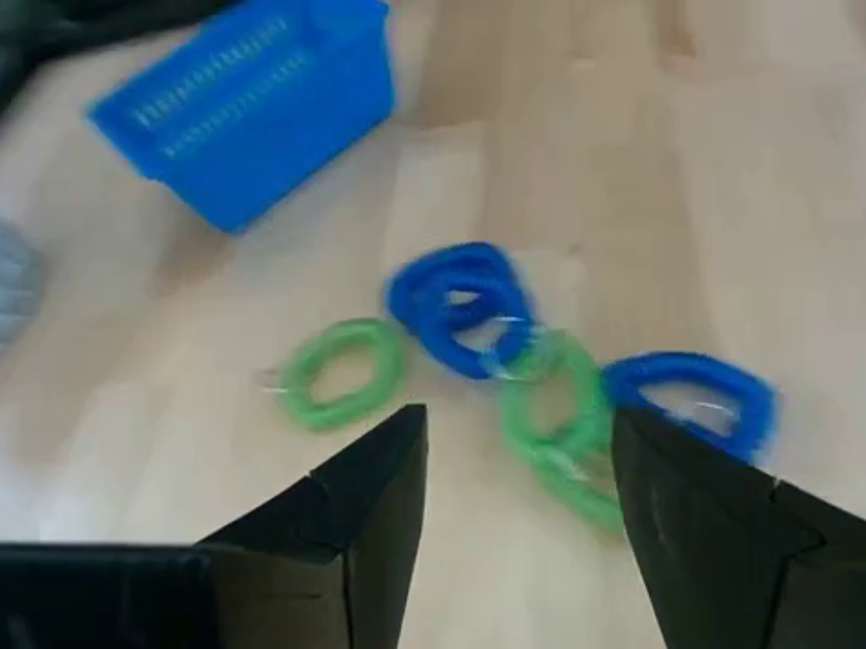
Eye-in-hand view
Suppose the robot is aiming for the green keychain located at 329,416 but is positioned above the blue keychain located at 657,367 by mistake. To fix this, should it move left or right?
=> Left
If only the right half of the picture were blacked out, would the blue keychain located at 657,367 be mostly blacked out too?
=> Yes
